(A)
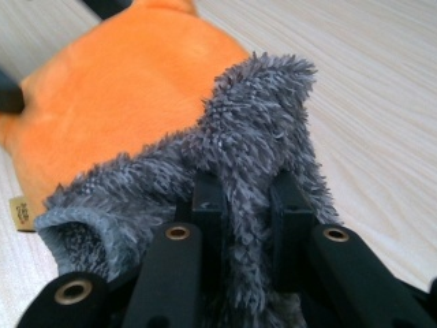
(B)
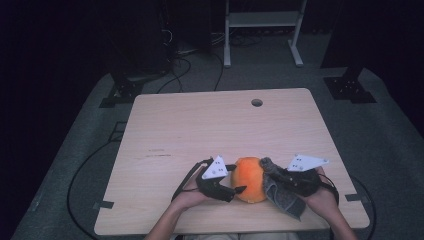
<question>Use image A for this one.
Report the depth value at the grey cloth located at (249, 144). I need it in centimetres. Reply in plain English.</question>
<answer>About 8.5 centimetres.</answer>
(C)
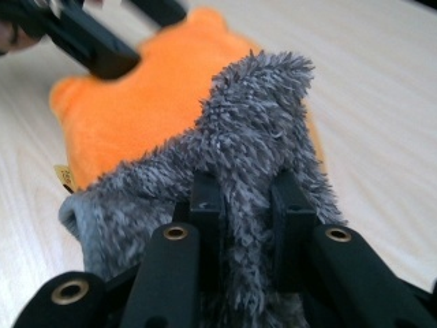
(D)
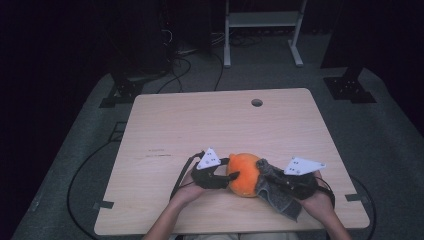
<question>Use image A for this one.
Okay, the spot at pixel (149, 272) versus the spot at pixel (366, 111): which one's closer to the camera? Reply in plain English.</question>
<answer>The spot at pixel (149, 272) is closer.</answer>
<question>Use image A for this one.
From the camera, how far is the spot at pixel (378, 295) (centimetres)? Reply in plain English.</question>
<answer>Estimated at 5.1 centimetres.</answer>
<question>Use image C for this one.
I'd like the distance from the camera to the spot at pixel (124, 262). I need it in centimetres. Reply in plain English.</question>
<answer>I'd say 8.6 centimetres.</answer>
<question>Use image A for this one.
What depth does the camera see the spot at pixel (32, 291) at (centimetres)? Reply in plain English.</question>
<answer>Depth: 15.6 centimetres.</answer>
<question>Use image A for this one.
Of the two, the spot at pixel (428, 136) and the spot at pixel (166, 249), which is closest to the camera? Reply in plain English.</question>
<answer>The nearer one is the spot at pixel (166, 249).</answer>
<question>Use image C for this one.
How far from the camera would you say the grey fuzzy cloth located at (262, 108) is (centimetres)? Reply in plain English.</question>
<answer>That's 8.7 centimetres.</answer>
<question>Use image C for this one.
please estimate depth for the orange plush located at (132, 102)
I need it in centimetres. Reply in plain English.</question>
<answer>Looks like 14.1 centimetres.</answer>
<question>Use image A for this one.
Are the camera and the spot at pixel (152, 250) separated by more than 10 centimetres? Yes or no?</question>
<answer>No.</answer>
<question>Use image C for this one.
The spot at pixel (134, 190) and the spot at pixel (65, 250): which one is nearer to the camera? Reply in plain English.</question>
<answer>The spot at pixel (134, 190) is nearer.</answer>
